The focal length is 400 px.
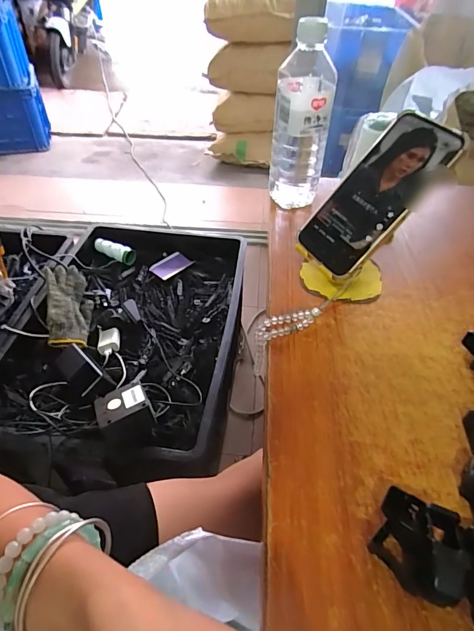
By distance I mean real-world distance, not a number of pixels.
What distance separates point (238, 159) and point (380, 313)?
1743 mm

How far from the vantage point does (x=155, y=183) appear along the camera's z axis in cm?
186.8

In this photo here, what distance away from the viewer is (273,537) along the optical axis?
26.7 centimetres

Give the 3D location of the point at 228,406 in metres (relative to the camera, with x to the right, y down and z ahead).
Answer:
(-0.021, 0.229, 0.999)

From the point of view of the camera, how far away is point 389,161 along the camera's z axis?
0.399 meters

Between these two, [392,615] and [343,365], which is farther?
[343,365]

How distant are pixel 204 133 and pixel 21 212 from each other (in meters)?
1.146

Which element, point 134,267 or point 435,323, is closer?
point 435,323

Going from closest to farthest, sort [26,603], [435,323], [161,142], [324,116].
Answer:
1. [26,603]
2. [435,323]
3. [324,116]
4. [161,142]

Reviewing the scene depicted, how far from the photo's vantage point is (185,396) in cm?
74.2

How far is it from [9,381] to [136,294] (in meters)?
0.323

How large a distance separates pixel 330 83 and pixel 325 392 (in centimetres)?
36.8

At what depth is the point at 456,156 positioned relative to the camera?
1.170ft

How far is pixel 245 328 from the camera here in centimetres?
121.1

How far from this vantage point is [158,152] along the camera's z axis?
2112mm

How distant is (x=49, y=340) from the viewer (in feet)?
2.501

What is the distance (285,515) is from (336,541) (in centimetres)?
3.6

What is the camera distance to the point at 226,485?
0.448 metres

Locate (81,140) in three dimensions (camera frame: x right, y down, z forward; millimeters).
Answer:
(-856, -963, 2205)

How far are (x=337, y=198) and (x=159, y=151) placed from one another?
1939mm

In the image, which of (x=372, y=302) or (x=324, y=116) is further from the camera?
(x=324, y=116)

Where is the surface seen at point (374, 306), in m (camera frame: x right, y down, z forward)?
(0.148, -0.010, 0.428)

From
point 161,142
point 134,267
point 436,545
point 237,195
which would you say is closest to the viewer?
point 436,545
